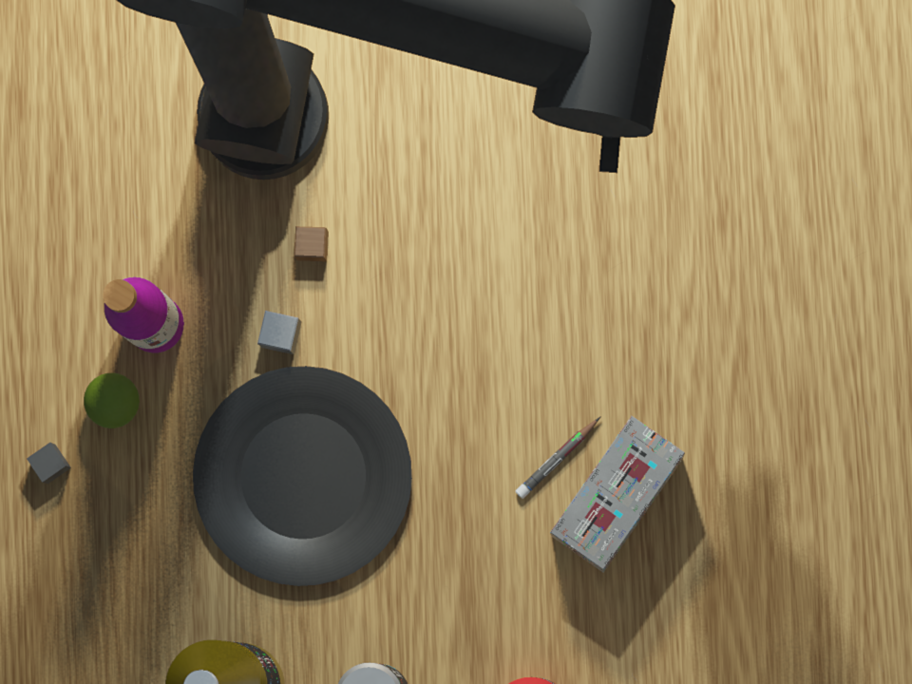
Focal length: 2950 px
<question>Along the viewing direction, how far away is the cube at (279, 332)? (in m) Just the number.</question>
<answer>3.00</answer>
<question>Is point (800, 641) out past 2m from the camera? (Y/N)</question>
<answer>Y.</answer>
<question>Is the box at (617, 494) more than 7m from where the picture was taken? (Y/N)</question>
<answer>N.</answer>
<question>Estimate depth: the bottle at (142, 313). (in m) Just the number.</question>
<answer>2.87</answer>
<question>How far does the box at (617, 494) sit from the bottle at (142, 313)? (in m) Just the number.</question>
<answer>0.50</answer>
